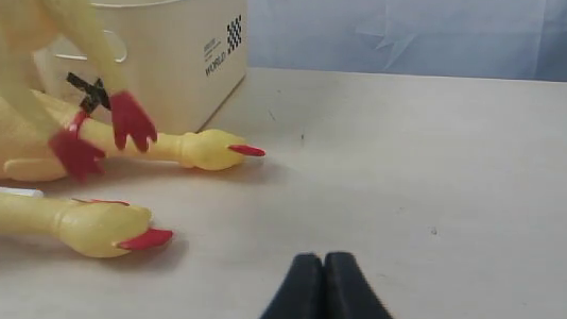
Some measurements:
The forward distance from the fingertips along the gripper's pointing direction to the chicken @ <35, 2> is 22 cm.
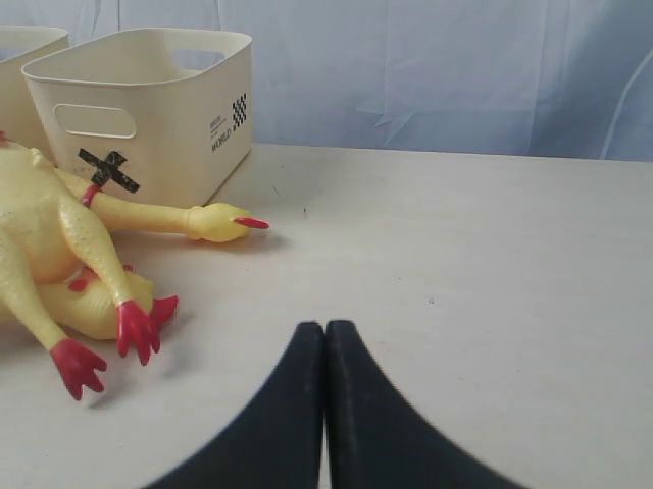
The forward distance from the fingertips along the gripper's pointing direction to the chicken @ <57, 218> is 24 cm.
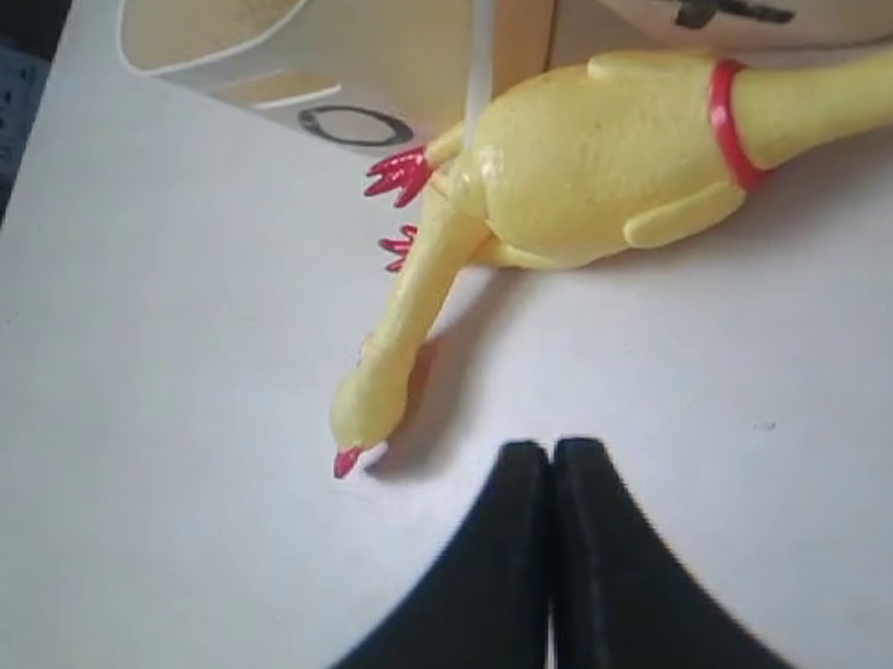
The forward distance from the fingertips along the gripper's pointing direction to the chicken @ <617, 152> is 25 cm.
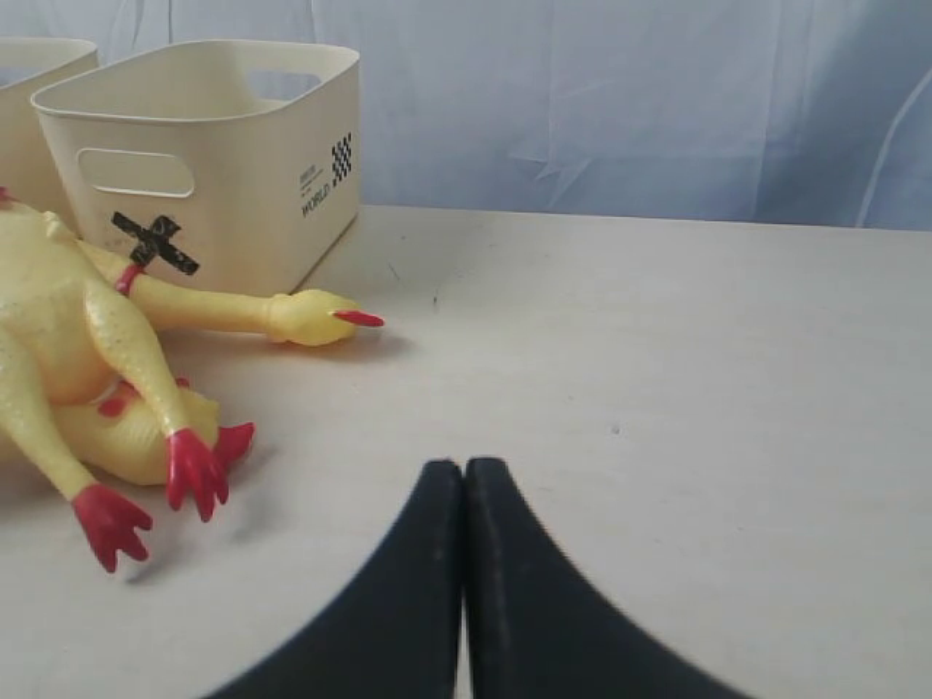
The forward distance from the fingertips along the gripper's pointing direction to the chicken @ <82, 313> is 24 cm.
